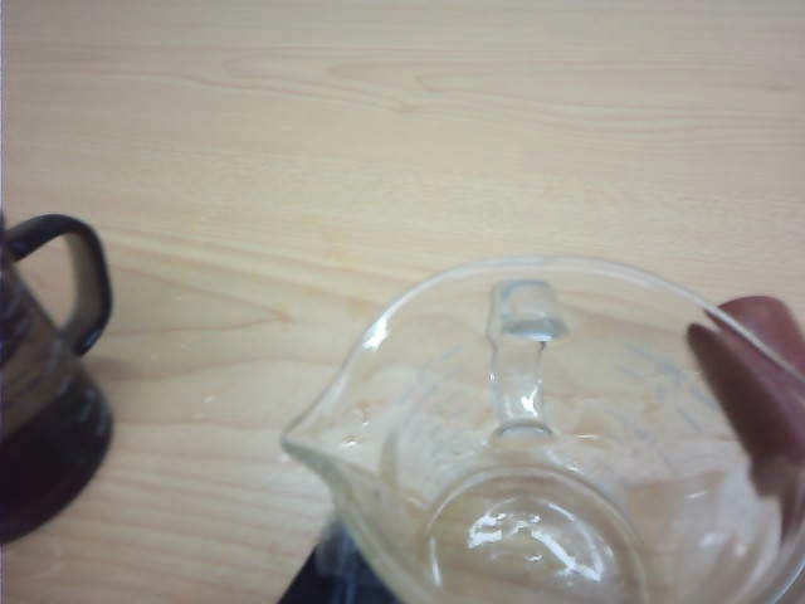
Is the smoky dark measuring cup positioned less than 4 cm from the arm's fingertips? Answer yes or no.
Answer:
No
